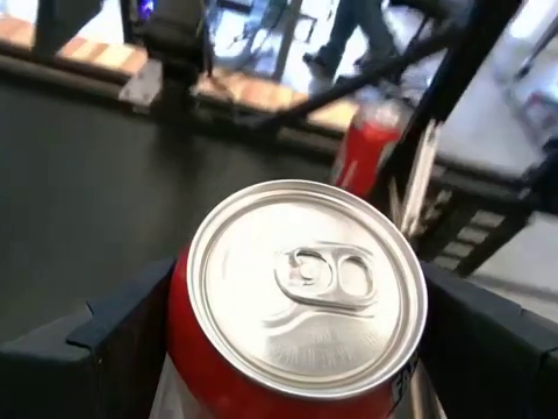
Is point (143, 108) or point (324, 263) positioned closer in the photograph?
point (324, 263)

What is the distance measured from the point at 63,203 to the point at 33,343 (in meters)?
0.44

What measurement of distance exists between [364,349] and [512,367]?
0.084 feet

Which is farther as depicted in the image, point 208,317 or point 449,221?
point 449,221

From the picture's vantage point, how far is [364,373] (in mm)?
75

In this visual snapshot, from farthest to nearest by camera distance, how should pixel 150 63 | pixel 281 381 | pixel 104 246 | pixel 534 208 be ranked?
pixel 534 208, pixel 150 63, pixel 104 246, pixel 281 381

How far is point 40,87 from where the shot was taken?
576mm

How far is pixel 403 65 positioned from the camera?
47.6cm

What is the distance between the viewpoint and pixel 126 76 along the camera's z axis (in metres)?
0.61

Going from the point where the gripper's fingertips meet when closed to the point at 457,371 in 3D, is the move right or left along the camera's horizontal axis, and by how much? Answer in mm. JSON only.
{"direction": "right", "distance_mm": 35}

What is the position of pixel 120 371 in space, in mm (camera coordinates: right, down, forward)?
(-30, 30, 68)

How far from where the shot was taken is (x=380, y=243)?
0.09 m

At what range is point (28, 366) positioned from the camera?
4.5 centimetres

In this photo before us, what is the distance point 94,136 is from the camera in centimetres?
52.9

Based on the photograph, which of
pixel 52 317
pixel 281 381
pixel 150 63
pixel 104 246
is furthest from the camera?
pixel 150 63

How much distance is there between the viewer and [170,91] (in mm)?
558

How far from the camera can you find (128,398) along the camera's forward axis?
0.07 m

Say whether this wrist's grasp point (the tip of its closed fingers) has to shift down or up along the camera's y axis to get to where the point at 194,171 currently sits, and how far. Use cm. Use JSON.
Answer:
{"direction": "up", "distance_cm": 7.3}

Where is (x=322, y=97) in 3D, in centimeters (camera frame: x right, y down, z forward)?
(5.9, -15.5, 52.6)

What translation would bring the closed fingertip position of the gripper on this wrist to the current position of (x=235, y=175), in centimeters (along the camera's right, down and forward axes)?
(-6.6, -6.9, 42.8)

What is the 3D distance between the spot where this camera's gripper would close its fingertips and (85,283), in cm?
34.2

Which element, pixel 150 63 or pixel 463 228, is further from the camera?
pixel 463 228

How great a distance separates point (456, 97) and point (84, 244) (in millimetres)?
489

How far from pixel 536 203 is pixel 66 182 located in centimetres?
68.5

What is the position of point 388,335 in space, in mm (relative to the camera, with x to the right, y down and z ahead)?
(23, 26, 80)

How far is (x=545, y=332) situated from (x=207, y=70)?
0.54 m

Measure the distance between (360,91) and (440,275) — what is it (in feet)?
1.58
